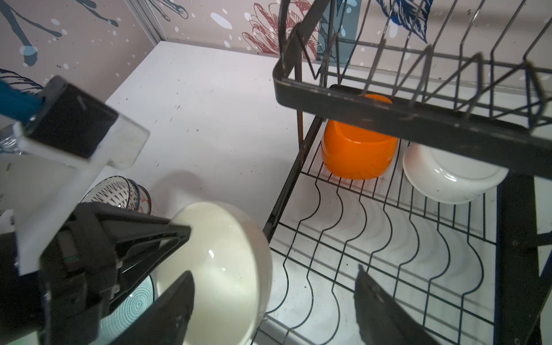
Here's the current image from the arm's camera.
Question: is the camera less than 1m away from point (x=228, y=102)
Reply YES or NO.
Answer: YES

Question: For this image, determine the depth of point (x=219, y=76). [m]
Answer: Its depth is about 0.513m.

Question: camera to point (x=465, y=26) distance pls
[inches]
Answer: Around 14.0in.

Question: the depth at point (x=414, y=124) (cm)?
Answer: 9.3cm.

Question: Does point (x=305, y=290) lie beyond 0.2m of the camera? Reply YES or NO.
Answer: YES

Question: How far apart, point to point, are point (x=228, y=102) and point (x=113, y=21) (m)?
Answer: My estimate is 0.443m.

